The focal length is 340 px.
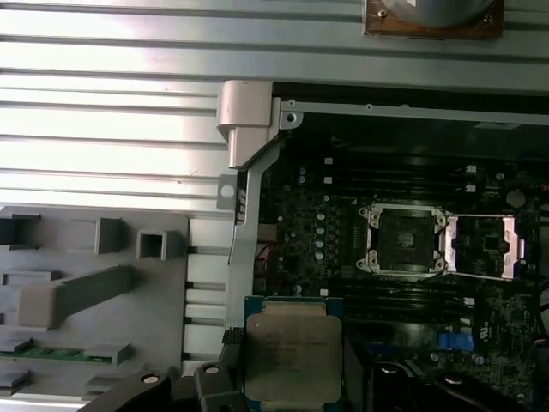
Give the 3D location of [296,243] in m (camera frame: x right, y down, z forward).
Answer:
(0.025, 0.036, 0.363)

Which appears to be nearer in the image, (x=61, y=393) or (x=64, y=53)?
(x=61, y=393)

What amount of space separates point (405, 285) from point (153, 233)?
26.7cm

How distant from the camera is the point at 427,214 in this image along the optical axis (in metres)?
0.360

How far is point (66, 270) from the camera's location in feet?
1.251

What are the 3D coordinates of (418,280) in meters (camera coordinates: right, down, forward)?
(0.153, 0.074, 0.357)

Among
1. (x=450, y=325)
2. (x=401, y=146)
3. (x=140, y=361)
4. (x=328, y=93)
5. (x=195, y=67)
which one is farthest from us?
(x=195, y=67)

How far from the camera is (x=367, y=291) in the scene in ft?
1.176

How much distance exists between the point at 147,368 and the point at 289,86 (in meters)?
0.333

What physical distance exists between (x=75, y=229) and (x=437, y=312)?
406 mm

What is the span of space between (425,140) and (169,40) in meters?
0.310

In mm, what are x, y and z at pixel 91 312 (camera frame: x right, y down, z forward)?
(-204, 115, 379)

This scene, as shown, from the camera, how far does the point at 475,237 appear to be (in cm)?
35.9

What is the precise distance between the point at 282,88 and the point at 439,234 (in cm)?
23.9

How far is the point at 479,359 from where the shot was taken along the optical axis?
350mm

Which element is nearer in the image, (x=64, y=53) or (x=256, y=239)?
(x=256, y=239)

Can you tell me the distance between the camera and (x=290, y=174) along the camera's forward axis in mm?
366

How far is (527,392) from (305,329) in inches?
13.83

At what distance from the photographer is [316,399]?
0.487 ft

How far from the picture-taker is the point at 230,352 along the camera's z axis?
0.130 metres

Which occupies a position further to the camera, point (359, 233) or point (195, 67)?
point (195, 67)

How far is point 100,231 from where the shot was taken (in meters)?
0.346

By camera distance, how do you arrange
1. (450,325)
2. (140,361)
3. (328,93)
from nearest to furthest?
1. (328,93)
2. (450,325)
3. (140,361)
